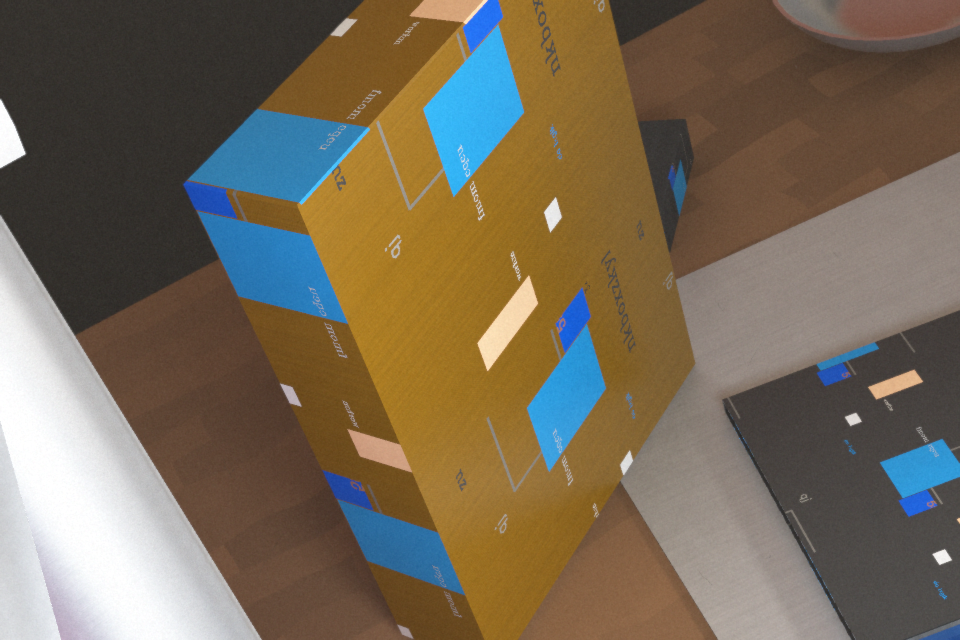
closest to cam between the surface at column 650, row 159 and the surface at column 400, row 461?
Looking at the surface at column 650, row 159 and the surface at column 400, row 461, the camera sits closer to the surface at column 400, row 461.

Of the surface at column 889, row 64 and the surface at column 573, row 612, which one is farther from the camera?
From the camera's viewpoint, the farther of the surface at column 573, row 612 and the surface at column 889, row 64 is the surface at column 889, row 64.

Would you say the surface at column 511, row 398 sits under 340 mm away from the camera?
No.

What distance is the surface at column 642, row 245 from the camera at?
Looking through the camera, the surface at column 642, row 245 is about 734 mm away.

